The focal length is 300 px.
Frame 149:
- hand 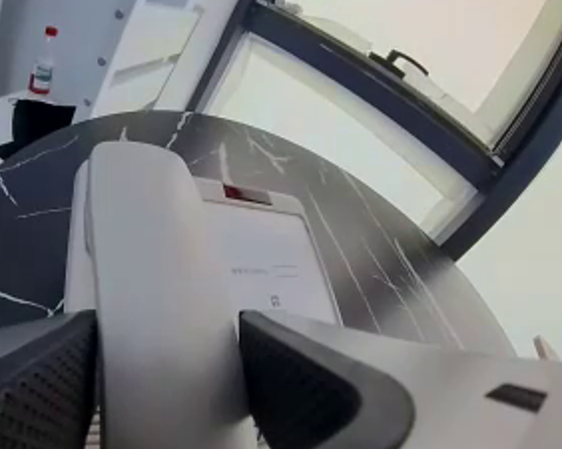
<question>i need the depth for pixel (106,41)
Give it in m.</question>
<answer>About 0.268 m.</answer>
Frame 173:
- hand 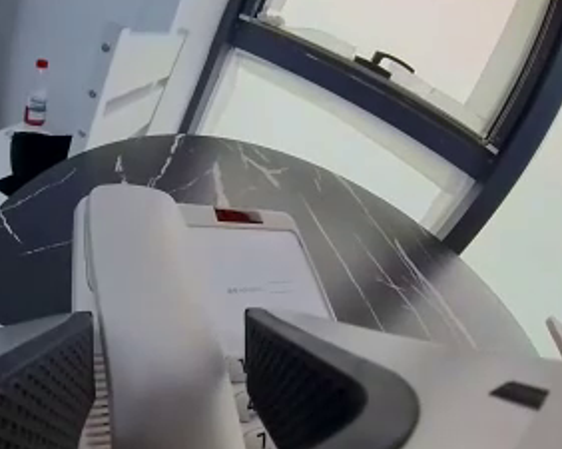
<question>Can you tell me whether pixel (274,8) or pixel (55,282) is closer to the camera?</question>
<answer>Pixel (55,282).</answer>
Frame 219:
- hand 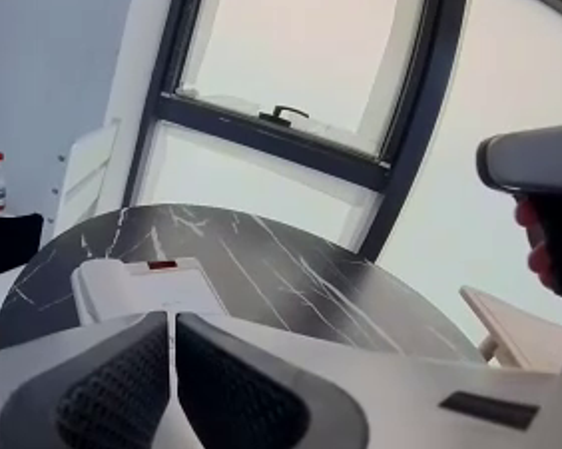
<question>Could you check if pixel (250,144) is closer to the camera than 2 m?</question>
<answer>Yes.</answer>
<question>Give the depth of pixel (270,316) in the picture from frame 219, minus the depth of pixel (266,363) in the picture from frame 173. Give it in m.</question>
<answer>0.381 m.</answer>
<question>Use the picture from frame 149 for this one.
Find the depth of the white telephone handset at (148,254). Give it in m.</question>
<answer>About 0.095 m.</answer>
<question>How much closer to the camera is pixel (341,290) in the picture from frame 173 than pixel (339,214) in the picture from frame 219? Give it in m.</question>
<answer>0.856 m.</answer>
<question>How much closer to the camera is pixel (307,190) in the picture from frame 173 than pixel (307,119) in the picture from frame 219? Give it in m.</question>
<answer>0.578 m.</answer>
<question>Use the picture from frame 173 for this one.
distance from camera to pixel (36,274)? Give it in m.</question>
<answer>About 0.164 m.</answer>
